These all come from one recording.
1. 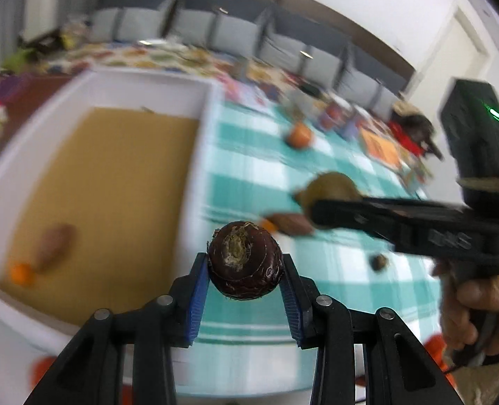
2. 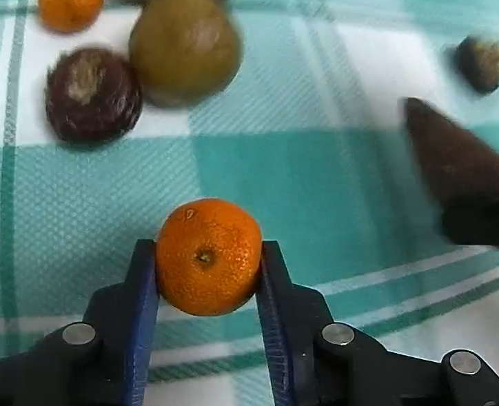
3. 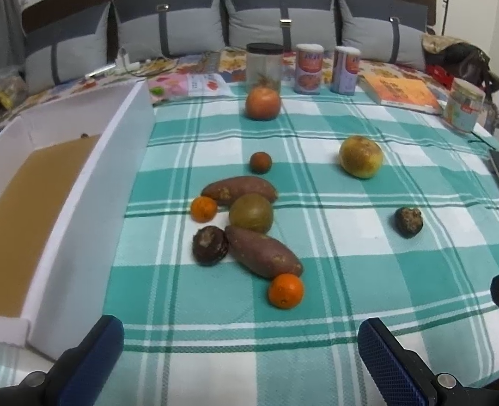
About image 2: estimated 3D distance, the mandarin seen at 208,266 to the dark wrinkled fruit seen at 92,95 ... 0.087 m.
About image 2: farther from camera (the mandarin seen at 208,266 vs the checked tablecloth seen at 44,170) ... The checked tablecloth.
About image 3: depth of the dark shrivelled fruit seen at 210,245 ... 0.287 m.
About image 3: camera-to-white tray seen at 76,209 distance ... 0.223 m.
